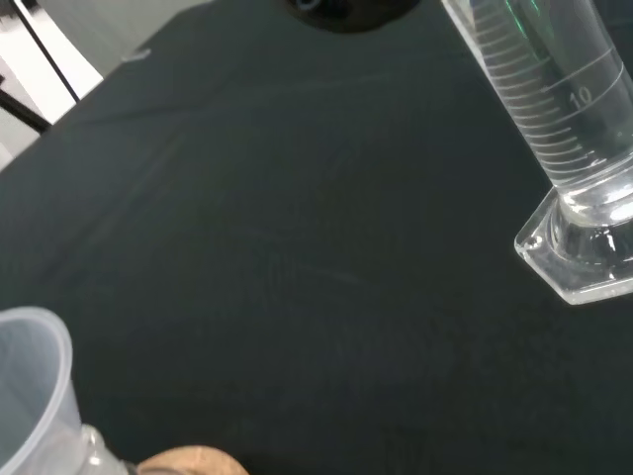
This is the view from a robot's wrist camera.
Checking: how far is the point at <282, 166> from my camera right now?
1) 0.758 meters 2) 0.287 meters 3) 0.466 meters
3) 0.466 meters
What's the extra depth of the point at <132, 96> beyond the point at <103, 380>?
1) 0.578 meters 2) 0.918 meters 3) 0.364 meters
3) 0.364 meters
the point at <453, 406> vs the point at <11, 230>, which is further away
1) the point at <11, 230> 2) the point at <453, 406>
1) the point at <11, 230>
What's the length of the vector from the point at <466, 368> to the point at <353, 179>?
1) 1.043 meters 2) 0.325 meters 3) 0.182 meters 4) 0.583 meters
3) 0.182 meters
how about the point at <353, 179>, is it farther than 0.7 meters from the camera
1) No 2) Yes
1) No
Give the depth of the point at <466, 368> relative to the camera.
1) 0.132 meters 2) 0.273 meters
2) 0.273 meters
